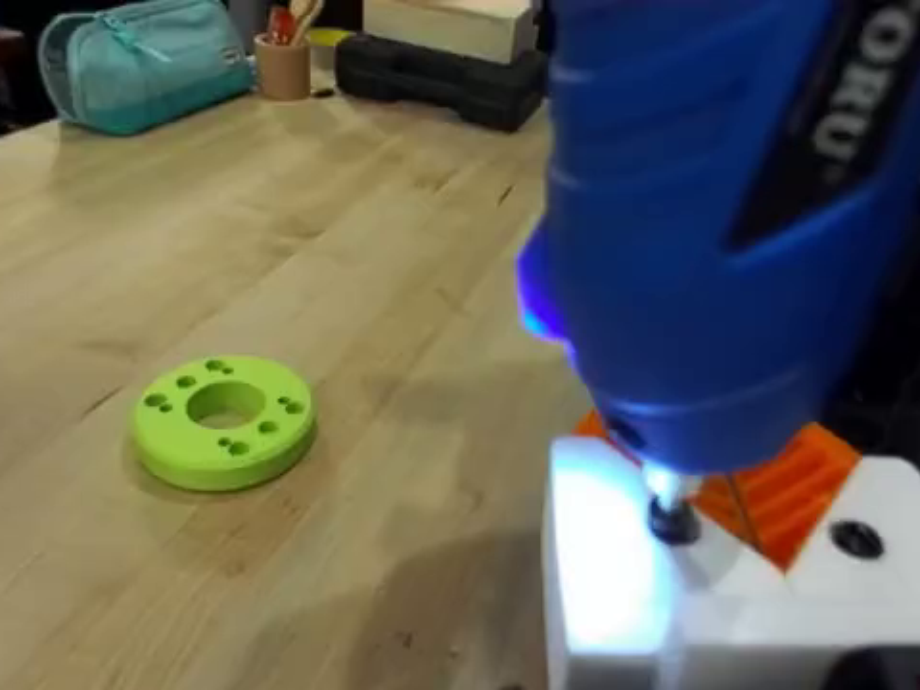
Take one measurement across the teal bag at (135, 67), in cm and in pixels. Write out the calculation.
True size ≈ 19.9 cm
Opposite edges: (44, 83), (244, 50)
Size in pixels = √((244 - 44)² + (83 - 50)²) = 203 px
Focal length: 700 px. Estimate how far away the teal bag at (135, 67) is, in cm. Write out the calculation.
Depth = focal length · true size / size in pixels = 700 · 19.9 / 203 = 68.6 cm
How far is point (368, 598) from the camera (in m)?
0.303
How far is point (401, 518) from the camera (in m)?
0.340
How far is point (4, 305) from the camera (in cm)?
42.6
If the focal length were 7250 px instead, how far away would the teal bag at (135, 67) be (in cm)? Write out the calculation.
Depth = focal length · true size / size in pixels = 7250 · 19.9 / 203 = 710.7 cm
